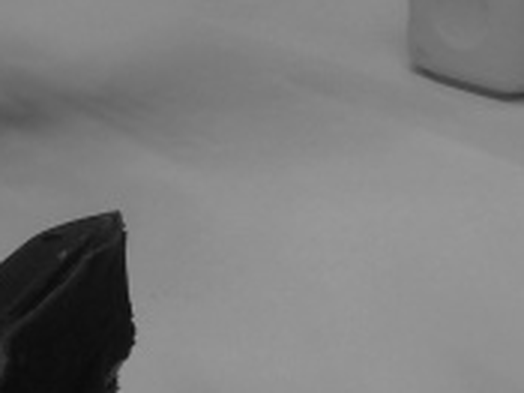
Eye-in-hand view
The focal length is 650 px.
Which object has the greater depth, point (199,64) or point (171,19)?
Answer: point (171,19)
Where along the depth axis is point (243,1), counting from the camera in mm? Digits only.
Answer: 478
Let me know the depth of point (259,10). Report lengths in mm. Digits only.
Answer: 460
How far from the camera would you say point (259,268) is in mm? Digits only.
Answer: 241
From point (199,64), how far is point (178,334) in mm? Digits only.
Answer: 214
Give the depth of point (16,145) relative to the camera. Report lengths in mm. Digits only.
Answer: 339
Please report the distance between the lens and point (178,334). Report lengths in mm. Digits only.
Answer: 220
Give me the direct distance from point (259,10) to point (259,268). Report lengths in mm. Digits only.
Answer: 269
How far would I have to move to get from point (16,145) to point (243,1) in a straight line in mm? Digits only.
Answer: 211
